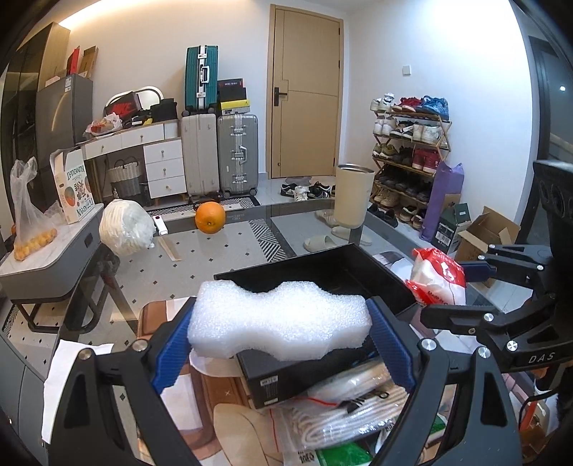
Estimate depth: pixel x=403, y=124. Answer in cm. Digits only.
137.3
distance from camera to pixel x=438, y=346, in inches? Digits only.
2.5
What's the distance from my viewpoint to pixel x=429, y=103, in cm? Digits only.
107.9
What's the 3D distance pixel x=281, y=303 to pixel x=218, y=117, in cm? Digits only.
189.7
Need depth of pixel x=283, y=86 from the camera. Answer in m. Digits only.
1.976
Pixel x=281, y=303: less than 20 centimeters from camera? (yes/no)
yes
